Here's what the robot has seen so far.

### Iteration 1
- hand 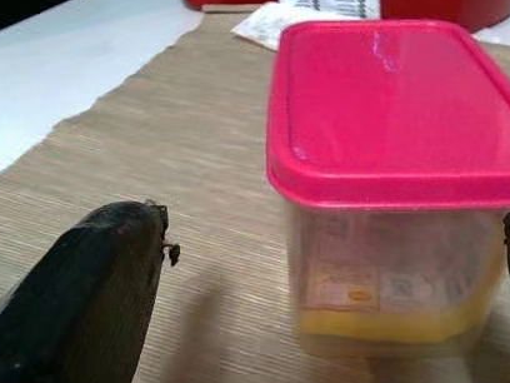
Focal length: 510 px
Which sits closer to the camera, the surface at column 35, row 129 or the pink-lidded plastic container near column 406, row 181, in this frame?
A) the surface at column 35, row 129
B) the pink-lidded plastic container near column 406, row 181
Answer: B
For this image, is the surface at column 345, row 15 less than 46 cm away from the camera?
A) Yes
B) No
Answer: A
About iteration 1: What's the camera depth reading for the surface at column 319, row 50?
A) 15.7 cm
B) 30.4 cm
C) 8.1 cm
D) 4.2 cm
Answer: A
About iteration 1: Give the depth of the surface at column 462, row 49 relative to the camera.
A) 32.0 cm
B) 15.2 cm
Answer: B

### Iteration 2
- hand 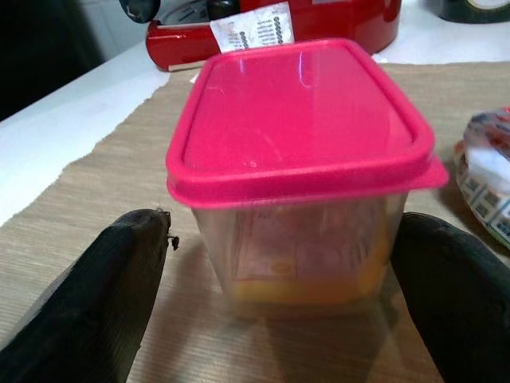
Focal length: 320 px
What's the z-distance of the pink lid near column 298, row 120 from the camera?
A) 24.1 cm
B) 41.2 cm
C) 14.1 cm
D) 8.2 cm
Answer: D
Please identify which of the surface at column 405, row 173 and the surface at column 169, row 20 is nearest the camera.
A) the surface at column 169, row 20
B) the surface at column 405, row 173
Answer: B
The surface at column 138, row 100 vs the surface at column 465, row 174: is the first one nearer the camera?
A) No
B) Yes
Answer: A
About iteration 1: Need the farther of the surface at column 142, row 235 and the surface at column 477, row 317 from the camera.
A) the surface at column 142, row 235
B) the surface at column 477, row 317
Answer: B

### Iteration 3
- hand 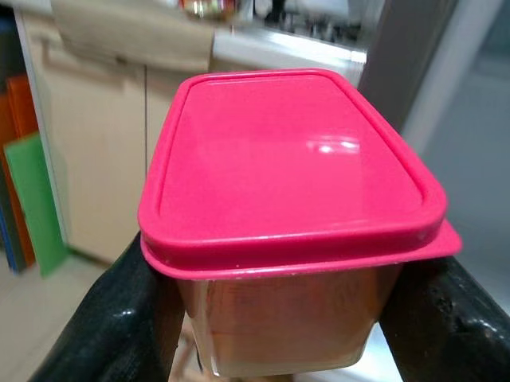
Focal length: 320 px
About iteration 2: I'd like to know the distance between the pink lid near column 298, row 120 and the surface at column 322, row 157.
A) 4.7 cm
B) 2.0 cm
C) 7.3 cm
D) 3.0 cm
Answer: B
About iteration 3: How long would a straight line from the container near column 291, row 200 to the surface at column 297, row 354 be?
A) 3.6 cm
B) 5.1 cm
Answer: B
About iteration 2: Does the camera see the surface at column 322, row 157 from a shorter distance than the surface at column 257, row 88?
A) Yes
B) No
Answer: A
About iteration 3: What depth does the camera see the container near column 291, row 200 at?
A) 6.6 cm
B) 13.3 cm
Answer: A
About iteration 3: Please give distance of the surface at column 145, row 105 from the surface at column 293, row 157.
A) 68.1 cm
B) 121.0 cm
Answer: A
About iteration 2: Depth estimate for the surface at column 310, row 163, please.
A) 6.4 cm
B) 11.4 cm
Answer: A
